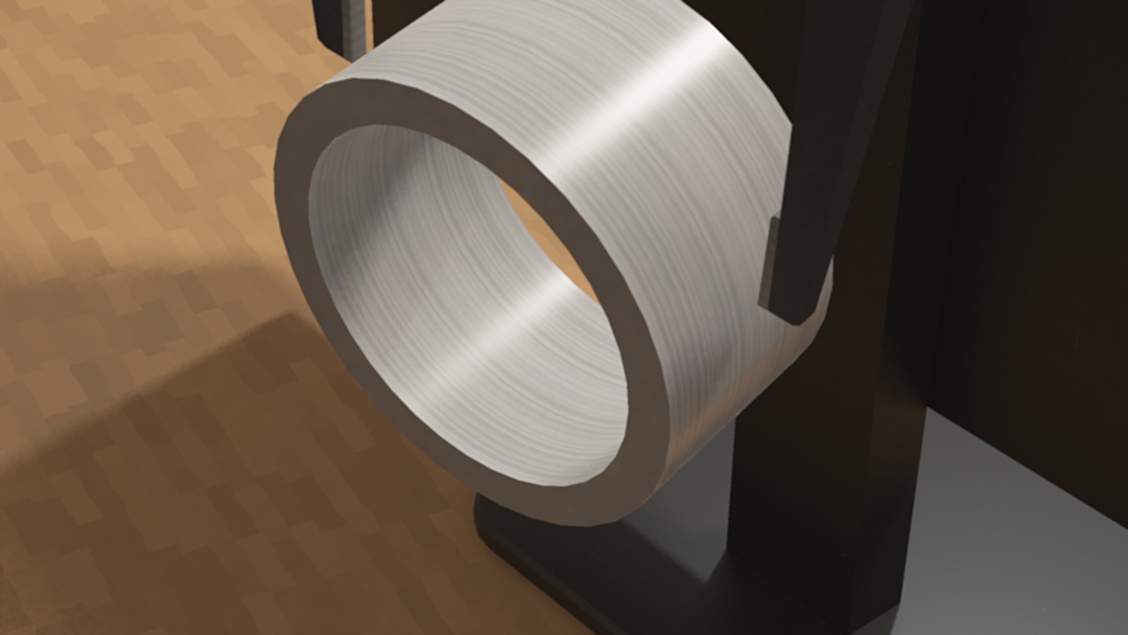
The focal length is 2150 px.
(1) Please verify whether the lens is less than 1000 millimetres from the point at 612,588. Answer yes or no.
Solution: yes
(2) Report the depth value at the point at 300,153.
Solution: roughly 390 millimetres
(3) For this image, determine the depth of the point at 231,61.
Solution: roughly 1012 millimetres
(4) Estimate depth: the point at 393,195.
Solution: roughly 418 millimetres
